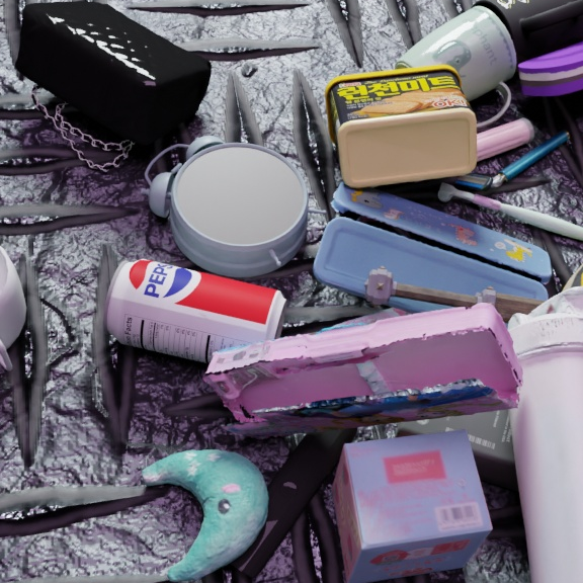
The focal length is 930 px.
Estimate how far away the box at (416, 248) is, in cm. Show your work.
Edge pixels: (324, 229), (548, 295)
True size ≈ 20.6 cm
Apparent size = √((548 - 324)² + (295 - 229)²) = 234 px
Depth = focal length × true size / apparent size = 930 × 20.6 / 234 = 81.9 cm
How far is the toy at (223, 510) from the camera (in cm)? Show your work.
Edge pixels: (199, 450), (199, 579)
True size ≈ 9.4 cm
Apparent size = 579 - 450 = 129 px
Depth = focal length × true size / apparent size = 930 × 9.4 / 129 = 67.8 cm
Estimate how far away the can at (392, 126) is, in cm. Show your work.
Edge pixels: (329, 133), (475, 115)
True size ≈ 13.6 cm
Apparent size = √((475 - 329)² + (133 - 115)²) = 147 px
Depth = focal length × true size / apparent size = 930 × 13.6 / 147 = 86.0 cm
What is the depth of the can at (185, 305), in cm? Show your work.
Edge pixels: (108, 296), (279, 334)
True size ≈ 14.0 cm
Apparent size = √((279 - 108)² + (334 - 296)²) = 175 px
Depth = focal length × true size / apparent size = 930 × 14.0 / 175 = 74.4 cm
